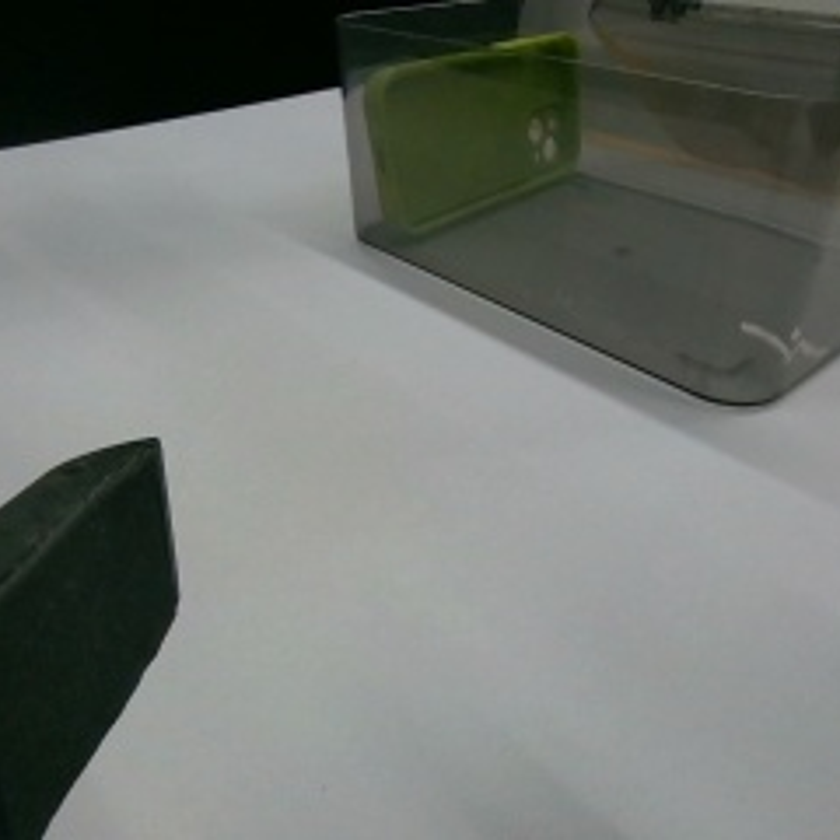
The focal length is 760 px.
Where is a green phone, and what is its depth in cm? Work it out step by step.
Position in the image: (474, 113)
Endpoints: (463, 54), (495, 204)
Size in the image = sqrt((495 - 463)**2 + (204 - 54)**2) = 153 px
Physical size ~ 5.4 cm
Distance = focal length * physical size / size in the image = 760 * 5.4 / 153 = 26.8 cm
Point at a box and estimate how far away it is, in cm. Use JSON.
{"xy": [670, 169], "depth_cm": 22.7}
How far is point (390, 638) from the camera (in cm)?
17.7
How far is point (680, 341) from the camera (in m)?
0.250
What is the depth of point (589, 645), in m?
0.174
